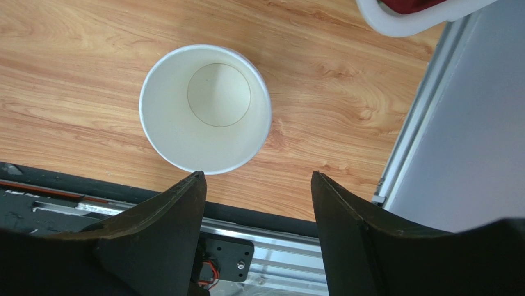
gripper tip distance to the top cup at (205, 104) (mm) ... 138
